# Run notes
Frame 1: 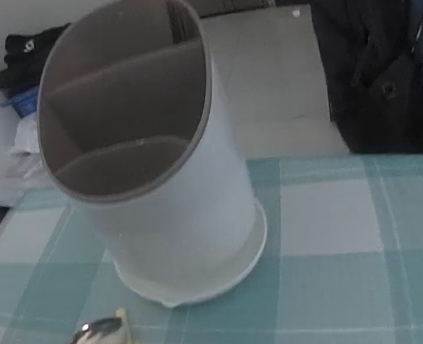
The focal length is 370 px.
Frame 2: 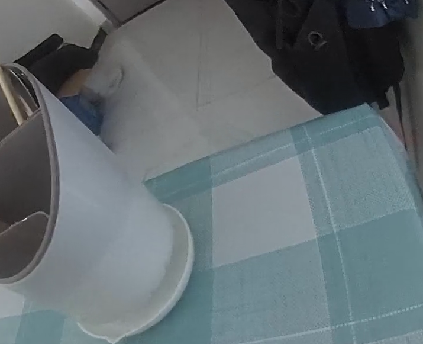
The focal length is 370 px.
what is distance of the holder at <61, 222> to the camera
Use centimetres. That's 16.6 centimeters.
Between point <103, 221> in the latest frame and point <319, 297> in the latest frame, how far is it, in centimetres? Around 12.7 centimeters, point to point.
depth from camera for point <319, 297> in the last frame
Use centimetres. About 19.0 centimeters.
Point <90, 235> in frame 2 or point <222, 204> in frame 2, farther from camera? Point <222, 204> in frame 2 is farther.
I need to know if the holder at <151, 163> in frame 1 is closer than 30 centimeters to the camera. yes
